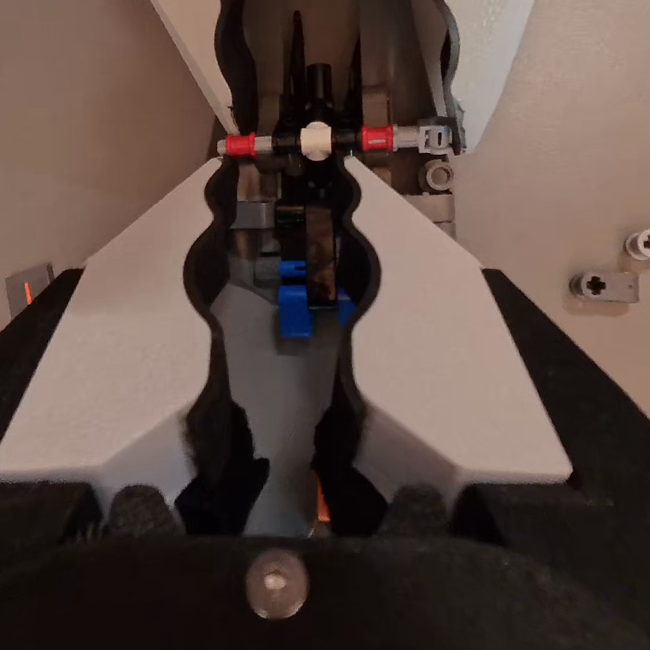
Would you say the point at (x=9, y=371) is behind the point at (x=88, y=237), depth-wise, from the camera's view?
no

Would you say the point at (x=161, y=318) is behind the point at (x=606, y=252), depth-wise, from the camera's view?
no

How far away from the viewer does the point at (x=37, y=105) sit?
17.2 centimeters

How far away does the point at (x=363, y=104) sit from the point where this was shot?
14.5 centimeters

